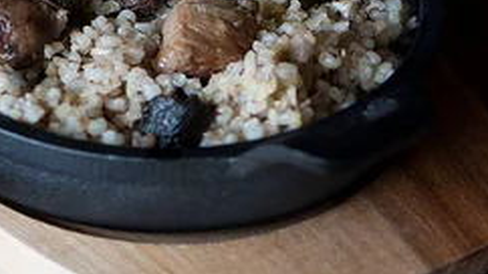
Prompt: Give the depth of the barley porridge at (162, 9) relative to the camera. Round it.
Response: 72 centimeters

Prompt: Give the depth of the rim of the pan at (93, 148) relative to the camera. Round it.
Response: 67 centimeters

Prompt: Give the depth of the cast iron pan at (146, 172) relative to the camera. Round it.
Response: 66 centimeters

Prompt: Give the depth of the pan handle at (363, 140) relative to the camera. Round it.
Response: 66 centimeters

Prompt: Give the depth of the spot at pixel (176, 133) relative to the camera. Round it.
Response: 68 centimeters

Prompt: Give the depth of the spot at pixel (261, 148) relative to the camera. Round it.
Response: 66 centimeters

